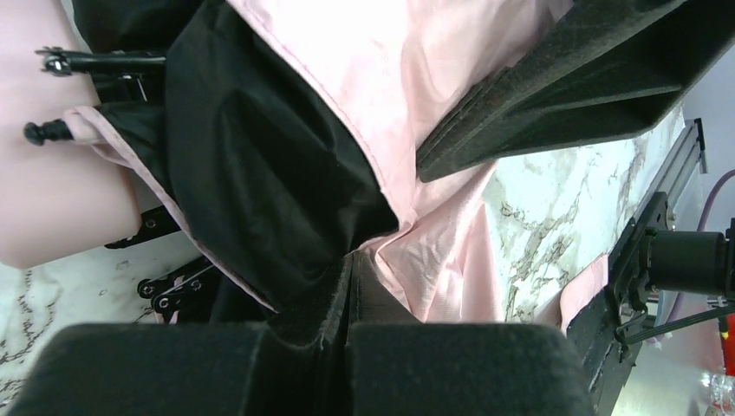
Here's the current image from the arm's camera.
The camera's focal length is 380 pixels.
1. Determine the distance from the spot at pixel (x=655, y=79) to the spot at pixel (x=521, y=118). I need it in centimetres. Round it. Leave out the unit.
4
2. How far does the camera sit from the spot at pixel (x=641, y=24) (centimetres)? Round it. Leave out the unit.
9
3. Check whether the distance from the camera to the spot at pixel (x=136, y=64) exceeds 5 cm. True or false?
True.
